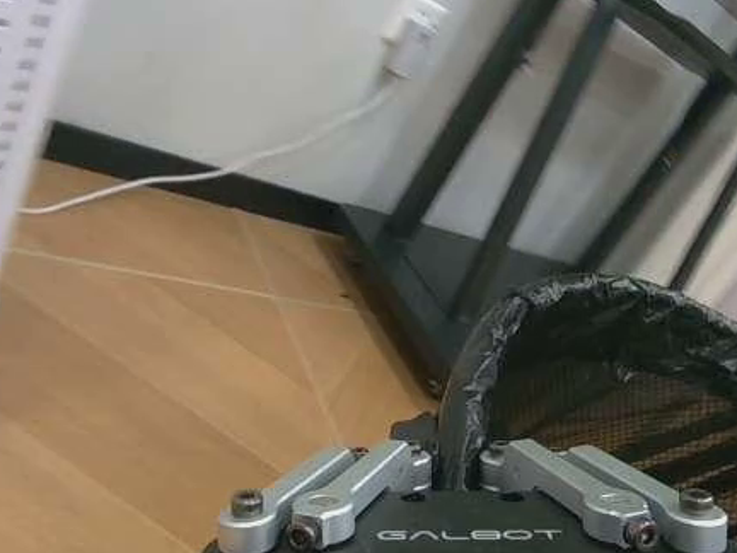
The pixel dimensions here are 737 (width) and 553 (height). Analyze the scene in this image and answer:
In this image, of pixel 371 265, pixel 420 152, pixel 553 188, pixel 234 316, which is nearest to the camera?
pixel 234 316

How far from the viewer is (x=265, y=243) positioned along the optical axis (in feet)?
3.571

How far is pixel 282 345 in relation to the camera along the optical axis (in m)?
0.892

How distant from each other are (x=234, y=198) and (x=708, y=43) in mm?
745

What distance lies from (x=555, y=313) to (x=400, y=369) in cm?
73.9

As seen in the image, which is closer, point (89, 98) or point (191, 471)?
point (191, 471)

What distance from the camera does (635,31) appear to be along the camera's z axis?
1.154m

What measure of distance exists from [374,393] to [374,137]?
0.467 meters

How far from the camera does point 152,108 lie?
0.988 m

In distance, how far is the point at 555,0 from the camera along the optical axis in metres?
0.952

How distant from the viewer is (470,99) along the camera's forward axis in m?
1.031

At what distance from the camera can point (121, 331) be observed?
76.4 centimetres

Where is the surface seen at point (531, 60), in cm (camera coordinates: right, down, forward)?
(28.8, -38.1, 117.5)

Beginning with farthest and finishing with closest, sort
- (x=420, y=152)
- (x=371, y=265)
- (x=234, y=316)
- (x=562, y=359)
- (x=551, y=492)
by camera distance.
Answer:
(x=420, y=152) > (x=371, y=265) > (x=234, y=316) > (x=562, y=359) > (x=551, y=492)

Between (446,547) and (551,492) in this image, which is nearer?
(446,547)

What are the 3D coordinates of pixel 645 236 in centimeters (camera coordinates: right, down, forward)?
(60.7, -8.7, 143.8)

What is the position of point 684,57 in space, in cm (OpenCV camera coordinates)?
(53.7, -37.2, 110.7)

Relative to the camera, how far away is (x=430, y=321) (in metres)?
0.952

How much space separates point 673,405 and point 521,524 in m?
0.154

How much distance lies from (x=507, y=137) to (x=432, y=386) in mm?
542

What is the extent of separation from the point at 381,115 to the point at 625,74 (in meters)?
0.516

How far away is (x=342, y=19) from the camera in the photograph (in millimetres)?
1008
